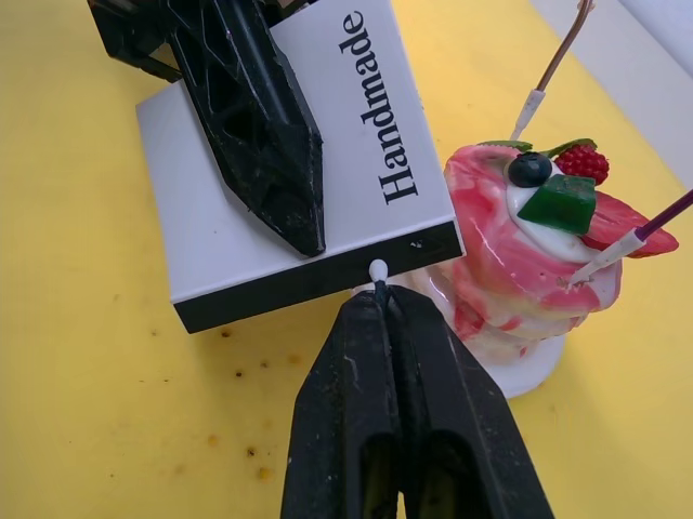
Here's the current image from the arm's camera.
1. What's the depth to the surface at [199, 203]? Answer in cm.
12.4
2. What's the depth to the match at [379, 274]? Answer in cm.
10.9
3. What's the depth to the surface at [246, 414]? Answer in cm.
15.6
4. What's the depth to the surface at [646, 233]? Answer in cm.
13.0
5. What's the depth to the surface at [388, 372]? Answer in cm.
6.7
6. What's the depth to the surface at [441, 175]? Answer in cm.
10.7
